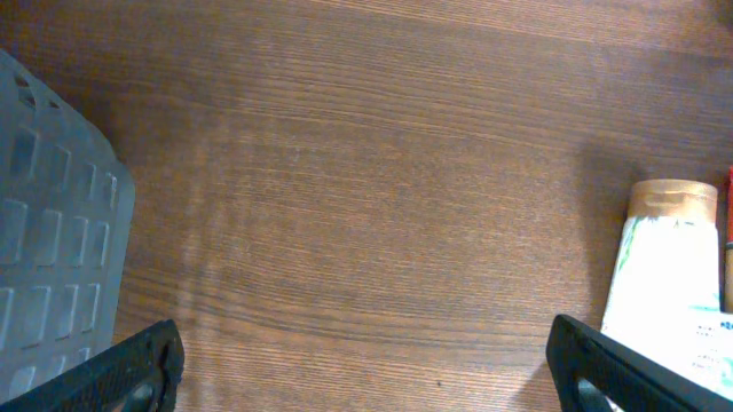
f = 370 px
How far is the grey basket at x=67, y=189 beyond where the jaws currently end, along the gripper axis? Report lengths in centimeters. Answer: about 11 centimetres
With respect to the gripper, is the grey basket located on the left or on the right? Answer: left
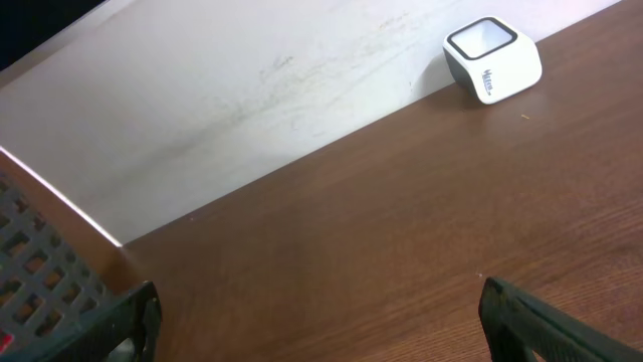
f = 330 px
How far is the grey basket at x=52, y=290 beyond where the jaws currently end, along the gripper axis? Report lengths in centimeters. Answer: about 18 centimetres
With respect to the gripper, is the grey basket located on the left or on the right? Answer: left
